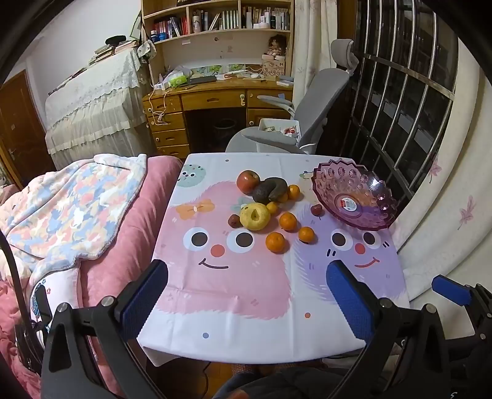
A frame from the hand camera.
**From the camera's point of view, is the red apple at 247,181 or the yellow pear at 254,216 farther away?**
The red apple

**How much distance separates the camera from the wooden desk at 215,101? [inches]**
48.4 inches

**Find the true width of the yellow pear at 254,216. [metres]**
0.072 metres

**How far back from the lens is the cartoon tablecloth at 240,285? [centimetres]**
38.5 centimetres

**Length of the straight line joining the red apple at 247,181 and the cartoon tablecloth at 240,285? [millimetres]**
276 millimetres

